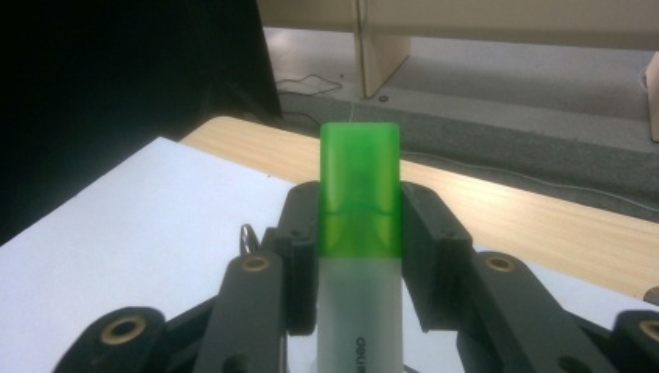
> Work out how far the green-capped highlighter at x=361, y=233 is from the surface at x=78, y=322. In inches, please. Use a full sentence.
The distance separating the green-capped highlighter at x=361, y=233 and the surface at x=78, y=322 is roughly 11.6 inches.
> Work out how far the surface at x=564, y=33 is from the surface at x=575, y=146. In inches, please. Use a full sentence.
The distance separating the surface at x=564, y=33 and the surface at x=575, y=146 is roughly 17.0 inches.
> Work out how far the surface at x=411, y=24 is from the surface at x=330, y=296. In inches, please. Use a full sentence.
The distance separating the surface at x=411, y=24 and the surface at x=330, y=296 is roughly 63.8 inches.
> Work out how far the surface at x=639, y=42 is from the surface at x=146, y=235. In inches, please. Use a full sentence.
The distance separating the surface at x=639, y=42 and the surface at x=146, y=235 is roughly 63.0 inches.
